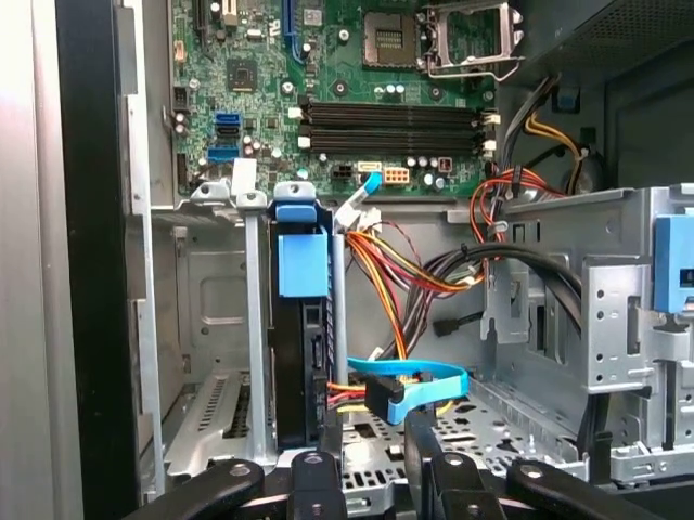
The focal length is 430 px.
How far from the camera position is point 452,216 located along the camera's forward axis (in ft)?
1.135

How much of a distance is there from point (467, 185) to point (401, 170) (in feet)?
0.197

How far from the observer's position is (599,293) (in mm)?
200

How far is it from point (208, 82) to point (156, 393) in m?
0.231

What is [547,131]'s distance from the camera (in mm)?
304

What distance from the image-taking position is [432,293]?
295 mm

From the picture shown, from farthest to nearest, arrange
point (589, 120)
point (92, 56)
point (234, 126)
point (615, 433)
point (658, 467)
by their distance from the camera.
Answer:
point (589, 120) > point (234, 126) > point (615, 433) > point (658, 467) > point (92, 56)

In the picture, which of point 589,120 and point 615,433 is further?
point 589,120

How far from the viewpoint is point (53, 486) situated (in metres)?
0.316

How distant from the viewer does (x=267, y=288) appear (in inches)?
7.50

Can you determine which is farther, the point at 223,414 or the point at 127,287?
the point at 223,414

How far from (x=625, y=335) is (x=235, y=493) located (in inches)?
7.63

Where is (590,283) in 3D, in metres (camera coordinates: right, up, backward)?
(0.114, -0.008, -0.199)

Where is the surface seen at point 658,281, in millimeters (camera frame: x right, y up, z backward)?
(148, -7, -201)

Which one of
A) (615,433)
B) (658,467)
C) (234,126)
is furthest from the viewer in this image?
(234,126)

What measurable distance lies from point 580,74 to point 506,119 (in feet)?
0.206

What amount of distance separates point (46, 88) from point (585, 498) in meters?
0.386

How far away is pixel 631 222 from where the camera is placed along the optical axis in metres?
0.214

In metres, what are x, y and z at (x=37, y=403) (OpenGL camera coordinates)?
(-0.228, -0.102, -0.312)

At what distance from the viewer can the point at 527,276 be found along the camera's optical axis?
306 mm

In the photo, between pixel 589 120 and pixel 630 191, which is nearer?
pixel 630 191

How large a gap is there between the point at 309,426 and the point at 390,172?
0.647ft

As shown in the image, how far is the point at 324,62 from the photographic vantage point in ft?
1.046
